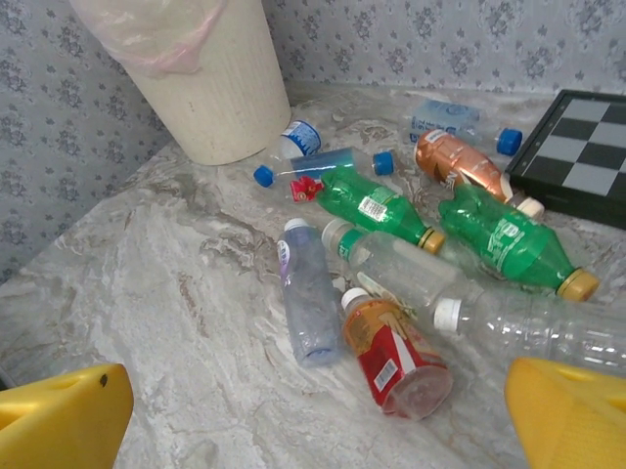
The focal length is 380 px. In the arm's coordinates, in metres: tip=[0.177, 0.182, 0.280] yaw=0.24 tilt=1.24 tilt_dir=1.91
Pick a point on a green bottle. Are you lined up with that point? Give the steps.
Green bottle: pixel (518, 246)
Where the gripper would land, going straight down: below the image
Error right in the image ≈ 0.134 m
Error up in the image ≈ 0.195 m
Image right, in the arm's axes = (cos(yaw), sin(yaw)) = (cos(0.24), sin(0.24)) = (0.971, 0.238)
Image up, in the arm's axes = (-sin(yaw), cos(yaw)) = (-0.238, 0.971)
Move = error right * image right + error up * image up = 0.134 * (0.971, 0.238) + 0.195 * (-0.238, 0.971) = (0.084, 0.221) m
Goal = tip + move = (0.177, 0.182) + (0.084, 0.221) = (0.261, 0.403) m
Length of the move = sqrt(0.084^2 + 0.221^2) = 0.236 m
Lined up (within 0.02 m)? 0.236 >= 0.02, so no
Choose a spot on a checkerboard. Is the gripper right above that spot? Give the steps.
Checkerboard: pixel (570, 163)
Where the gripper would land, going straight down: below the image
Error right in the image ≈ 0.230 m
Error up in the image ≈ 0.304 m
Image right, in the arm's axes = (cos(yaw), sin(yaw)) = (cos(0.24), sin(0.24)) = (0.971, 0.238)
Image up, in the arm's axes = (-sin(yaw), cos(yaw)) = (-0.238, 0.971)
Move = error right * image right + error up * image up = 0.230 * (0.971, 0.238) + 0.304 * (-0.238, 0.971) = (0.151, 0.350) m
Goal = tip + move = (0.177, 0.182) + (0.151, 0.350) = (0.328, 0.532) m
Length of the move = sqrt(0.151^2 + 0.350^2) = 0.381 m
Lined up (within 0.02 m)? 0.381 >= 0.02, so no
